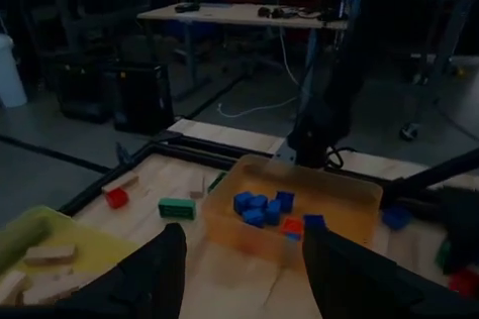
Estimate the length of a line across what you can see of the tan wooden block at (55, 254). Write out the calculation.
Real size ≈ 7.9 cm
Edges: (24, 256), (74, 253)
Apparent size = √((74 − 24)² + (256 − 253)²) = 50 px
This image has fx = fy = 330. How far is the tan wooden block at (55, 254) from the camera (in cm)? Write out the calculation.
Distance from the camera = focal length × real size ÷ apparent size = 330 × 7.9 ÷ 50 = 52.1 cm
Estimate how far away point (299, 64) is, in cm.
329.0
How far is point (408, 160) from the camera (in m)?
2.231
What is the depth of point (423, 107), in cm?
255.7
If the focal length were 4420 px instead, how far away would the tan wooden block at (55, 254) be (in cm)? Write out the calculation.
Distance from the camera = focal length × real size ÷ apparent size = 4420 × 7.9 ÷ 50 = 698.4 cm
